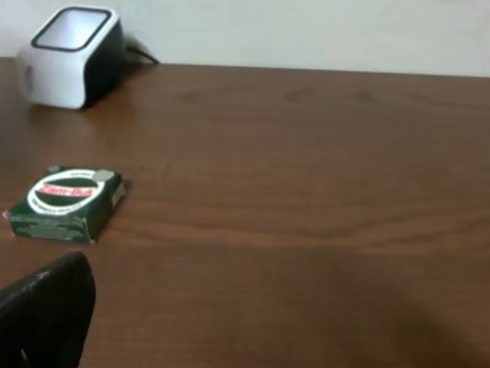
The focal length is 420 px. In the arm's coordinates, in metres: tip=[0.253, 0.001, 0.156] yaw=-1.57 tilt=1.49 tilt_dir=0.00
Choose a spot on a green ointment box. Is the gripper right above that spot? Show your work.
Green ointment box: at (65, 207)
Where the gripper would land: below the image
Gap right in the image ≈ -0.170 m
Gap up in the image ≈ 0.180 m
Image right, in the arm's axes = (cos(yaw), sin(yaw)) = (cos(-1.57), sin(-1.57)) = (0.001, -1.000)
Image up, in the arm's axes = (-sin(yaw), cos(yaw)) = (1.000, 0.001)
Move = gap right × image right + gap up × image up = -0.170 × (0.001, -1.000) + 0.180 × (1.000, 0.001) = (0.180, 0.170) m
Target = tip + move = (0.253, 0.001) + (0.180, 0.170) = (0.433, 0.171) m
Length of the move = √(0.180² + 0.170²) = 0.248 m
Lined up (within 0.02 m)? 0.248 ≥ 0.02, so no
